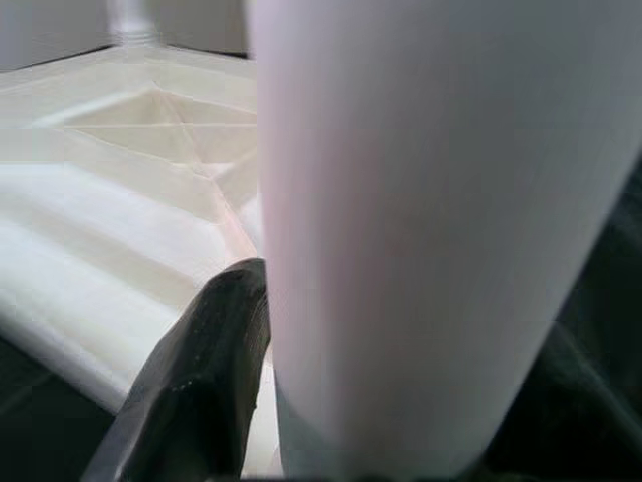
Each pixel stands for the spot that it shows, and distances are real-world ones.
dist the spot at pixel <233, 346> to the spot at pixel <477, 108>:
47 mm
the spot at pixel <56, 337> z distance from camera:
139 mm
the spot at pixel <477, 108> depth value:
42 mm
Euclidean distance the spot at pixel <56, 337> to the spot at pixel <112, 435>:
103 mm
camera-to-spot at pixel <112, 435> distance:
57 mm
